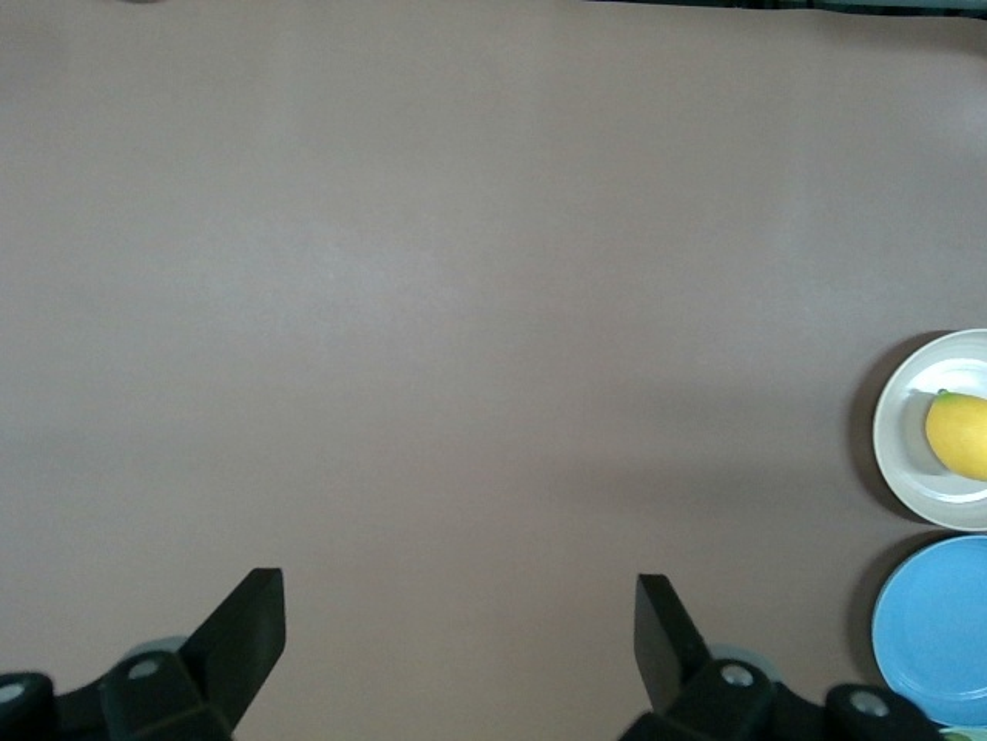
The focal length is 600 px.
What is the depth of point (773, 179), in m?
0.593
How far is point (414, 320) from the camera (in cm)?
61.1
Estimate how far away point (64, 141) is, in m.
0.612
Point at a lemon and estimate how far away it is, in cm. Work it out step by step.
Location: (960, 436)
Edges: (955, 392), (955, 473)
Span in pixels = 473 − 392 = 81 px
Physical span ≈ 7.5 cm
Distance = focal length × physical span / span in pixels = 600 × 7.5 / 81 = 55.6 cm
